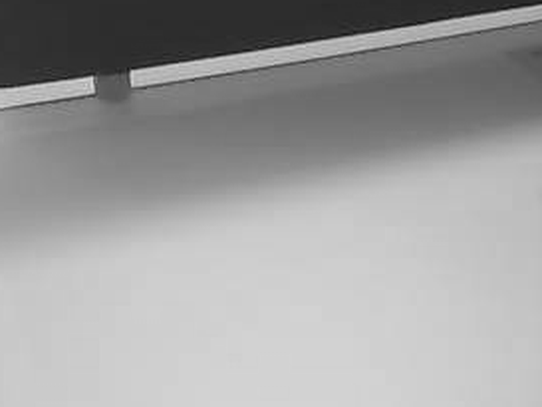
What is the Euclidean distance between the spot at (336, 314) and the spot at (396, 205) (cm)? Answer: They're about 10.5 cm apart.
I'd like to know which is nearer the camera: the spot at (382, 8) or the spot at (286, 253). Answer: The spot at (286, 253) is closer to the camera.
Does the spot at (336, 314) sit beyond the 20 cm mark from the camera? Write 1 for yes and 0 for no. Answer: 1
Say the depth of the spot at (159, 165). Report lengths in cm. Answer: About 56.0 cm.
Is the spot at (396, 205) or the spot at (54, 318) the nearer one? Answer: The spot at (54, 318) is nearer.
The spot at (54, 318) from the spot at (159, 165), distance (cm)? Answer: Estimated: 14.1 cm.
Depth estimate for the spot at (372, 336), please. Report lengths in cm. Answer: The spot at (372, 336) sits about 45.6 cm away.
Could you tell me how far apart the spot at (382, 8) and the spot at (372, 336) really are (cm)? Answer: About 28.2 cm.
